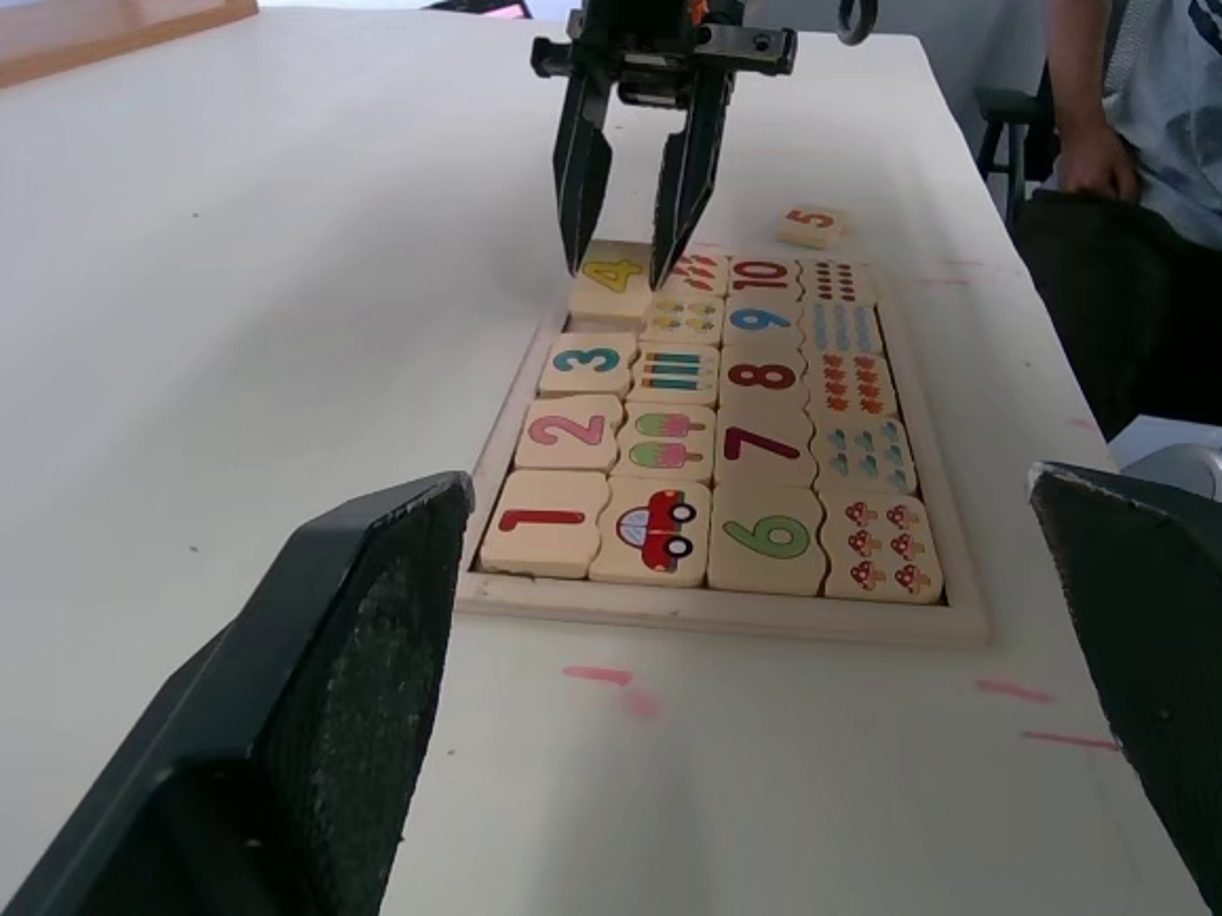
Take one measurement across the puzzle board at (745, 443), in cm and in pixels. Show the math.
Actual size ≈ 13.0 cm
Opposite edges: (496, 424), (940, 458)
Apparent size = √((940 − 496)² + (458 − 424)²) = 445 px
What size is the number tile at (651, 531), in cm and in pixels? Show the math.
Actual size ≈ 2.7 cm
Opposite edges: (601, 528), (708, 536)
Apparent size = √((708 − 601)² + (536 − 528)²) = 107 px
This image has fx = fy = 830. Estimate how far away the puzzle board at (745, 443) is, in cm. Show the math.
Distance = focal length × actual size / apparent size = 830 × 13.0 / 445 = 24.2 cm
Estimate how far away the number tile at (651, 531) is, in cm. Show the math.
Distance = focal length × actual size / apparent size = 830 × 2.7 / 107 = 20.9 cm
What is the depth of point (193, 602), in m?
0.189
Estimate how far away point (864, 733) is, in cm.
16.8
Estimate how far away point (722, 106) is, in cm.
30.6
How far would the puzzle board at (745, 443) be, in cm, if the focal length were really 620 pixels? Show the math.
Distance = focal length × actual size / apparent size = 620 × 13.0 / 445 = 18.1 cm
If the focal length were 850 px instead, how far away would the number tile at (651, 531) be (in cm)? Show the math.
Distance = focal length × actual size / apparent size = 850 × 2.7 / 107 = 21.4 cm
